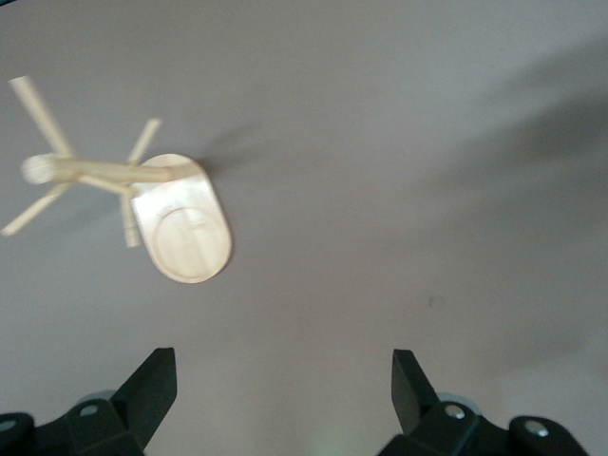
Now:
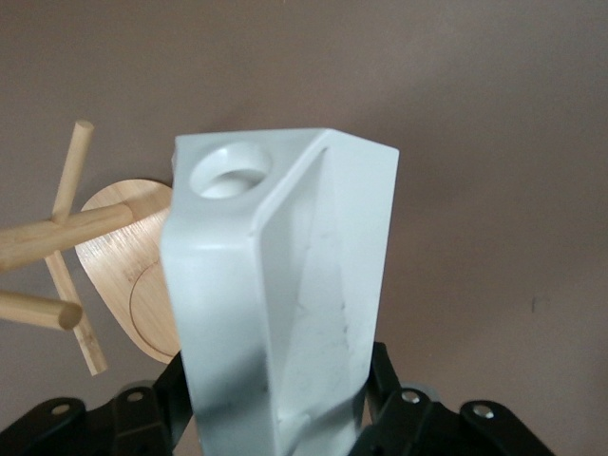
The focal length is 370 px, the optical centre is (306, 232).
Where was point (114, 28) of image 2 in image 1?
[186, 61]
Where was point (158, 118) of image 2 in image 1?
[200, 119]
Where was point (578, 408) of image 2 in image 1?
[452, 388]
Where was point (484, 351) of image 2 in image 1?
[387, 327]
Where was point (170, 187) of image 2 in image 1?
[197, 164]
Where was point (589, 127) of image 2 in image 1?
[491, 184]
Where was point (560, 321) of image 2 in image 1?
[449, 319]
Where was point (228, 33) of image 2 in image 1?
[254, 75]
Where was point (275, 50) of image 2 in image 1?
[281, 91]
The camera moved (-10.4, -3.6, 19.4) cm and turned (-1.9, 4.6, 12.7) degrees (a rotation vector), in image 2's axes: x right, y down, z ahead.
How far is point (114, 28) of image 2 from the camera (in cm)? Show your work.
Match in image 1: (186, 61)
Lens distortion: small
With the camera's turn undone = (186, 61) rotated by (1.9, -4.6, -12.7) degrees = (112, 75)
Shift in y = 75 - 28 = 47 px
Pixels from centre = 75 - 232 = -157 px
Depth = (focal length * move down - pixels from centre * move ahead) / shift = (370 * (-3.6) - (-157) * 19.4) / 47 = (-1332 - (-3045.8)) / 47 = 1713.8 / 47 = 36.5 cm
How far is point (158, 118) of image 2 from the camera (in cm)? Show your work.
Match in image 1: (200, 119)
Lens distortion: small
With the camera's turn undone = (200, 119) rotated by (1.9, -4.6, -12.7) degrees = (141, 133)
Shift in x = 141 - 158 = -17 px
Pixels from centre = 141 - 306 = -165 px
Depth = (focal length * move right - pixels from centre * move ahead) / shift = (370 * (-10.4) - (-165) * 19.4) / (-17) = (-3848 - (-3201)) / (-17) = -647 / (-17) = 38.1 cm
